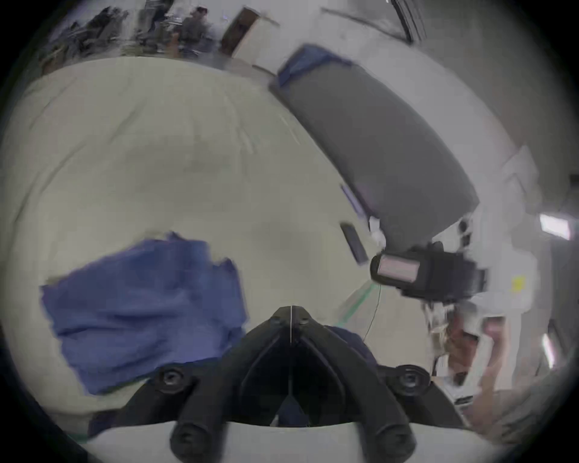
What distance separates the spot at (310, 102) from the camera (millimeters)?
Approx. 823 mm.
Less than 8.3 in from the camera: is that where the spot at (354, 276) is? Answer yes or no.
No.
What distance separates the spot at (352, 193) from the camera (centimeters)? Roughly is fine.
Approx. 78 cm.
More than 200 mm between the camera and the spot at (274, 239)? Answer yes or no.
Yes.
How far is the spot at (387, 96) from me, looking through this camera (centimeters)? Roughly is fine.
Approx. 55 cm.
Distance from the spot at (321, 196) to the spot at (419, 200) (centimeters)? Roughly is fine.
Approx. 43 cm.
